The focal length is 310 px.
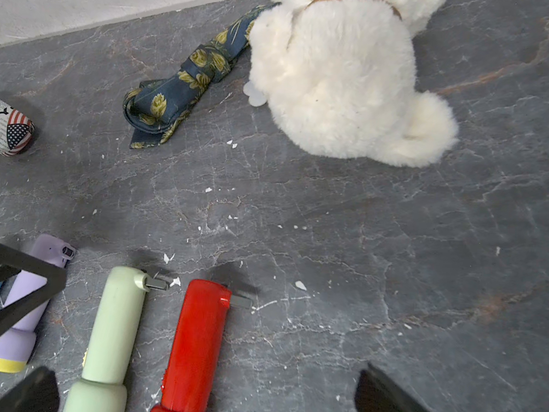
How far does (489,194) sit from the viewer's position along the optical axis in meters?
0.26

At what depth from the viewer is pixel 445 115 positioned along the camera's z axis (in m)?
0.26

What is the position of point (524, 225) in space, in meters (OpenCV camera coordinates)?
(0.166, 0.012, 0.252)

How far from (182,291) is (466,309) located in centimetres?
21.1

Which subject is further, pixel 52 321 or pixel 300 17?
pixel 52 321

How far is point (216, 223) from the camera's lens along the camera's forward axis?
287 millimetres

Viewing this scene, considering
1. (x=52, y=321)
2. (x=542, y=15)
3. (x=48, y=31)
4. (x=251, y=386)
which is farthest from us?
(x=48, y=31)

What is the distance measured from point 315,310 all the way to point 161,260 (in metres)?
0.14

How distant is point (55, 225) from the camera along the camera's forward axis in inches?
12.44

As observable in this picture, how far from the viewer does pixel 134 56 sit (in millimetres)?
394

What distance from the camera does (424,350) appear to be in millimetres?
231

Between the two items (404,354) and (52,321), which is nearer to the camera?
(404,354)

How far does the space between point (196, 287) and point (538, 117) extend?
287 mm

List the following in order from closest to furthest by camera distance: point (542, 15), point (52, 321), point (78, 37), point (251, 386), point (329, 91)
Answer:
1. point (329, 91)
2. point (251, 386)
3. point (52, 321)
4. point (542, 15)
5. point (78, 37)

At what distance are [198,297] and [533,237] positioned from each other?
0.23m

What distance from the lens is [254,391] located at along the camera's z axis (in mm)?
233

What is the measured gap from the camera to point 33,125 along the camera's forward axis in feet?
1.22

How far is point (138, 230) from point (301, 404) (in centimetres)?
20.2

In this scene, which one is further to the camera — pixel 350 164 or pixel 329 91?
pixel 350 164

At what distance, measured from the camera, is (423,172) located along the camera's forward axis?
0.28 m

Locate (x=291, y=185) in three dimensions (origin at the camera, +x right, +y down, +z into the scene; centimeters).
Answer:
(1.3, -1.8, 28.9)

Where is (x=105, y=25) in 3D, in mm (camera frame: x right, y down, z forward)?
(-261, -262, 435)

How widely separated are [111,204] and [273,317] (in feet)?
0.67
